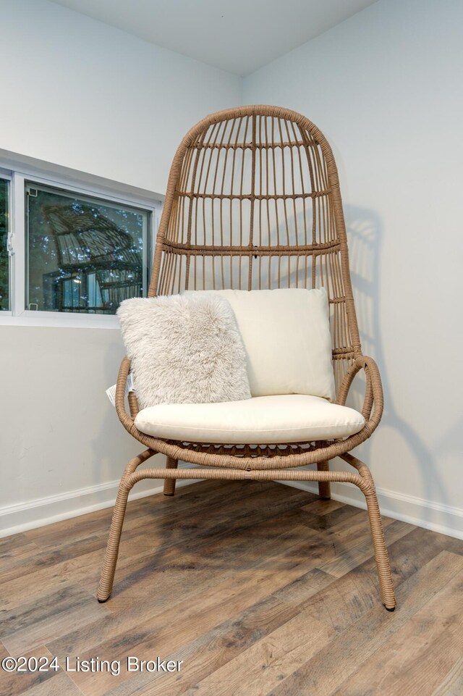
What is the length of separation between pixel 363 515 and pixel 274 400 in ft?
2.16

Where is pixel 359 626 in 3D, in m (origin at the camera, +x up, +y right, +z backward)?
(-0.64, 0.29, -1.04)

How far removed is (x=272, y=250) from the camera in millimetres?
1825

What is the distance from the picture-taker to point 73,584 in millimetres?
1211

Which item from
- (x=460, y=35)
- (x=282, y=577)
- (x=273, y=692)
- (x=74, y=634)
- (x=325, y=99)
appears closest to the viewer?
(x=273, y=692)

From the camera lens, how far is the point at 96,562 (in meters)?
1.33

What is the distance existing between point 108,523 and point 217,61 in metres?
2.10

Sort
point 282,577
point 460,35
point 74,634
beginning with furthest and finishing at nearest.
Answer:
1. point 460,35
2. point 282,577
3. point 74,634

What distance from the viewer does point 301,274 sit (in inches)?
79.7

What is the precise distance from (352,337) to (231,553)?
80 cm

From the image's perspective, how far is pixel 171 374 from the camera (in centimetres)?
134

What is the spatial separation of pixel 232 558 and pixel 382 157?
1.54 m

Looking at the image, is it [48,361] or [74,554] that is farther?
[48,361]

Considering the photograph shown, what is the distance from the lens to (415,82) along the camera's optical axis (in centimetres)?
164

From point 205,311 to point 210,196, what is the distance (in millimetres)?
617

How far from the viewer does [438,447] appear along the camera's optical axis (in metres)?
1.60

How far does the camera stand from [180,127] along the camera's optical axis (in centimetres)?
204

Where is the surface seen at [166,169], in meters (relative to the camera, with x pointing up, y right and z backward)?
(0.79, -0.29, -1.98)

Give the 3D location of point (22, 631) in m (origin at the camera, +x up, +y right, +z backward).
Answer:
(-0.64, -0.47, -1.01)

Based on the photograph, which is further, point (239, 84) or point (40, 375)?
point (239, 84)

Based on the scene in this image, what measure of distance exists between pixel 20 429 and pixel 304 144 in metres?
1.49

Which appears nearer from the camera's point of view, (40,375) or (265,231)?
(40,375)

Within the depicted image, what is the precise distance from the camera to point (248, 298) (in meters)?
1.68
